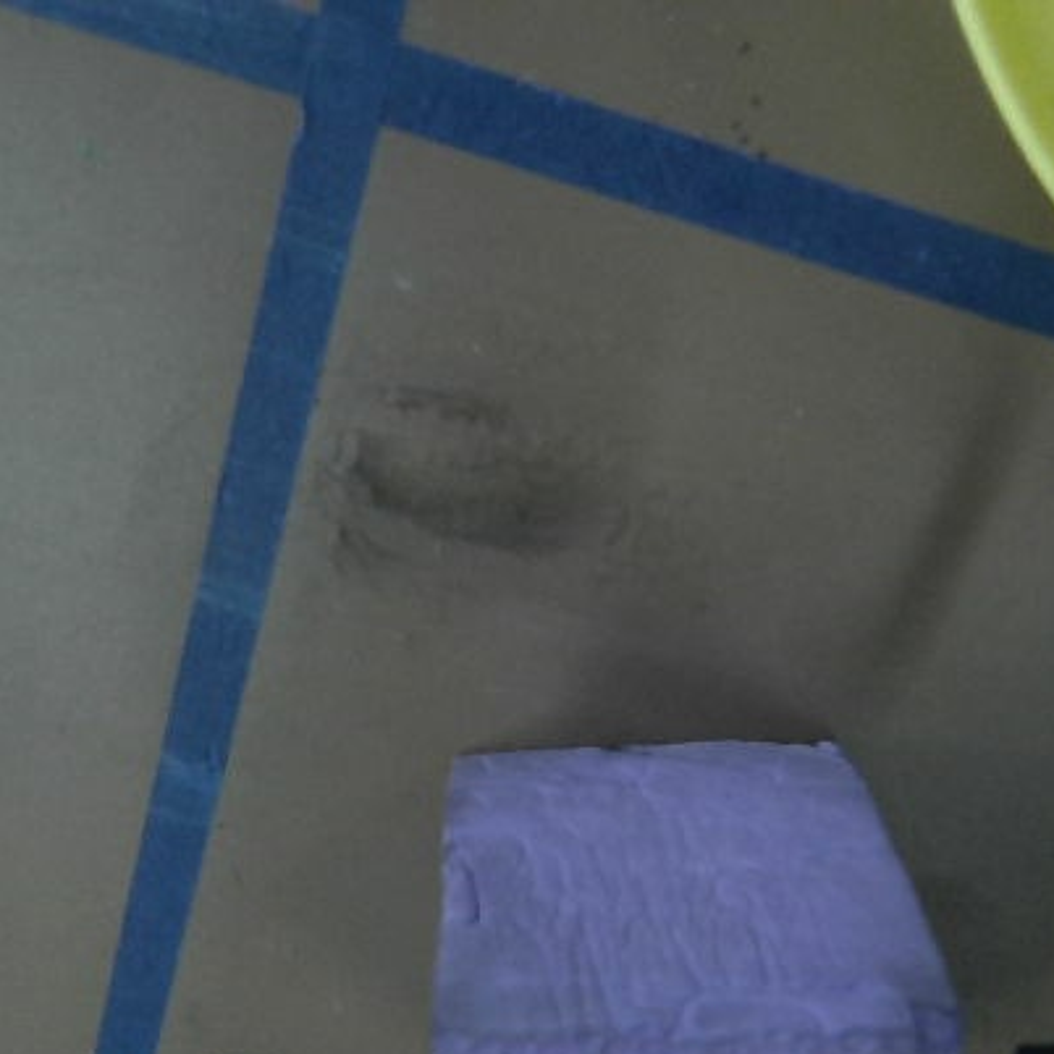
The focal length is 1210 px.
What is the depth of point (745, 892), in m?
0.145
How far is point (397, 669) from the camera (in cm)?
17.9
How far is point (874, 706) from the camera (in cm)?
17.9
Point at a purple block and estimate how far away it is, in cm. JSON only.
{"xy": [698, 1036], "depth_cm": 12.3}
